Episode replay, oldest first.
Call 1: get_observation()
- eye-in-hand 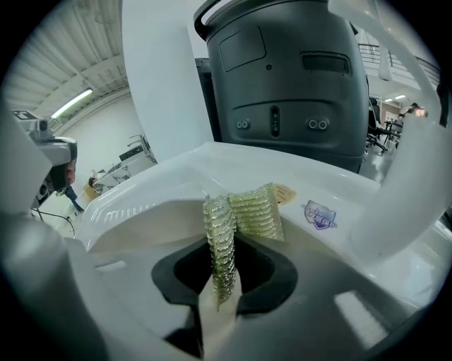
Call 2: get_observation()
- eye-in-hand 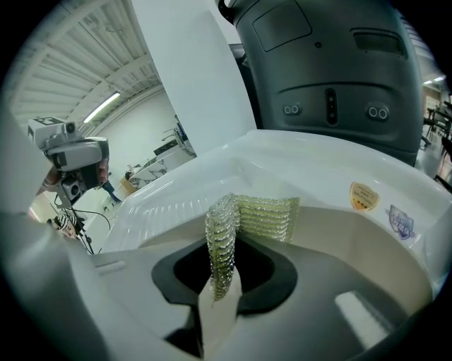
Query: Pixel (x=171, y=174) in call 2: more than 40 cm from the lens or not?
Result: No
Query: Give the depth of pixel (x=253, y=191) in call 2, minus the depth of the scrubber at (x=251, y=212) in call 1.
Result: 10.9 cm
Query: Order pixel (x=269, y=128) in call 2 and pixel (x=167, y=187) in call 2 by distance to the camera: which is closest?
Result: Pixel (x=167, y=187) in call 2
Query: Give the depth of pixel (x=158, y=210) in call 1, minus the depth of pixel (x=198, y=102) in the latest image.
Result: -13.7 cm
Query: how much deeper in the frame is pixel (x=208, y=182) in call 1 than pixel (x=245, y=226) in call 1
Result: 10.8 cm
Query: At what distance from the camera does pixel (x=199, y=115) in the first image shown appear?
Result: 34.6 cm
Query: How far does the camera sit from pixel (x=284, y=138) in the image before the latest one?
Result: 27.1 cm
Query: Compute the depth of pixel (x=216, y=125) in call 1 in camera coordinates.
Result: 43.5 cm
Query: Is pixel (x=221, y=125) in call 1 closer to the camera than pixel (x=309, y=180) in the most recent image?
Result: No
